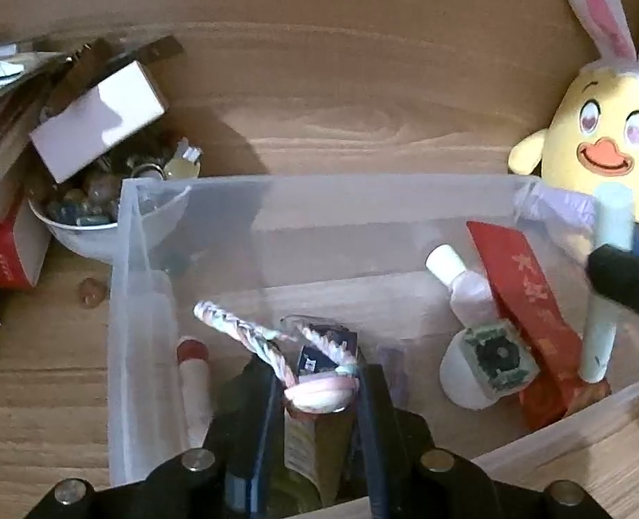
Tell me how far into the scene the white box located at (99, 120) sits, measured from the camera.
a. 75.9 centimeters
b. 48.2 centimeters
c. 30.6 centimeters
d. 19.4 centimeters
d.

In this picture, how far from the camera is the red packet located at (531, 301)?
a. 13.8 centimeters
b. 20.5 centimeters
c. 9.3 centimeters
b.

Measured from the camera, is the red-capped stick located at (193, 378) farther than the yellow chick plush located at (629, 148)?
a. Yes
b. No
b.

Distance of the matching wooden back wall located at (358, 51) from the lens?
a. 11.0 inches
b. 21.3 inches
a.

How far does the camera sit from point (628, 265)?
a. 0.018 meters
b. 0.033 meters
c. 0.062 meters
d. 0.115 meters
d.

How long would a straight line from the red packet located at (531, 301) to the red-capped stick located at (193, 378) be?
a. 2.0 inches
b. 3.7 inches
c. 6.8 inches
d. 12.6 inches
c.

